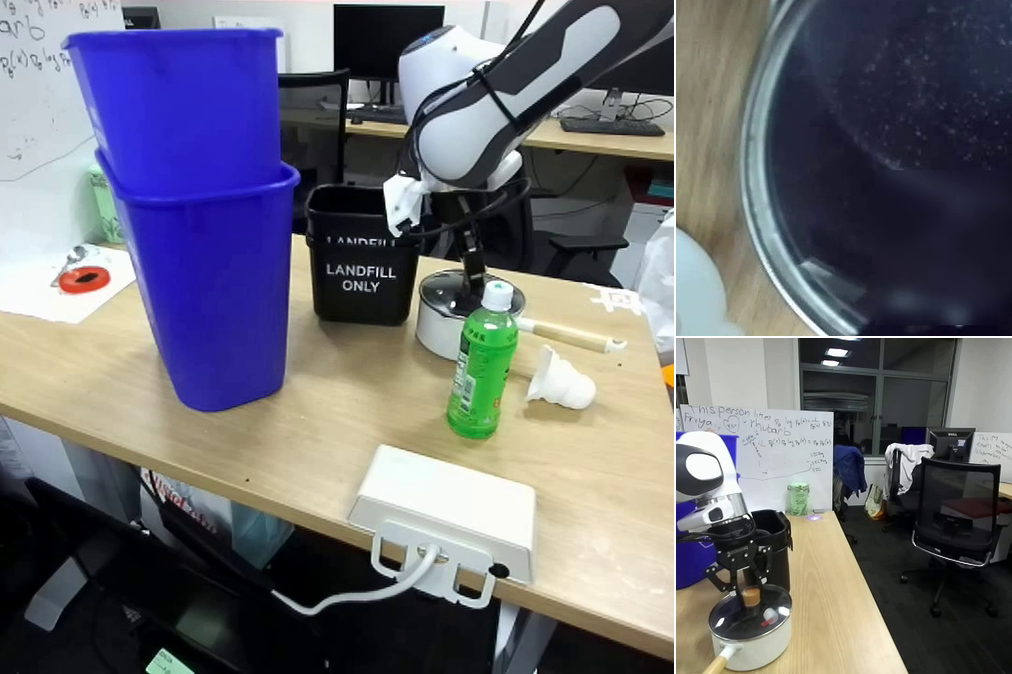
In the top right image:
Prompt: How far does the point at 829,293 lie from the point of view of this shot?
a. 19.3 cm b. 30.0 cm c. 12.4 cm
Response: a

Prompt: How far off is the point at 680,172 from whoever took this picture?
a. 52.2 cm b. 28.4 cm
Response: b

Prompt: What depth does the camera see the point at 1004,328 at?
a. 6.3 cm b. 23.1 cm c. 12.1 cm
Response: c

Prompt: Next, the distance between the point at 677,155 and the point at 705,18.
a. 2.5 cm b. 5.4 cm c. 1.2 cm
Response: b

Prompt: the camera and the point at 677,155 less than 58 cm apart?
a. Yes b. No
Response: a

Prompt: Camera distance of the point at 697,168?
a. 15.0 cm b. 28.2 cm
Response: b

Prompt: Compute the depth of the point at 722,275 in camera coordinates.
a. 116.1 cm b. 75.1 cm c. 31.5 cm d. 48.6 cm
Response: c

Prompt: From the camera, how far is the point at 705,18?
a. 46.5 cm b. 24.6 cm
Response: b

